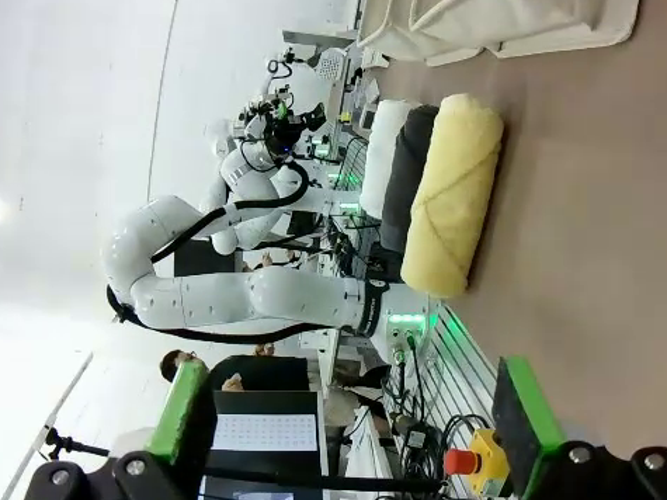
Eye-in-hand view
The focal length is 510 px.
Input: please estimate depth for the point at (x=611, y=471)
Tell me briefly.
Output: Around 87 mm.
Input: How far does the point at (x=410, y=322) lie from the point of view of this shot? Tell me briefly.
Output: Roughly 1078 mm from the viewpoint.
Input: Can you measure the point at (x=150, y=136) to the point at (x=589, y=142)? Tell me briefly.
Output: Just about 4357 mm.
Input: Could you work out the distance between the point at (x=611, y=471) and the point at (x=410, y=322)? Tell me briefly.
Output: 1004 mm
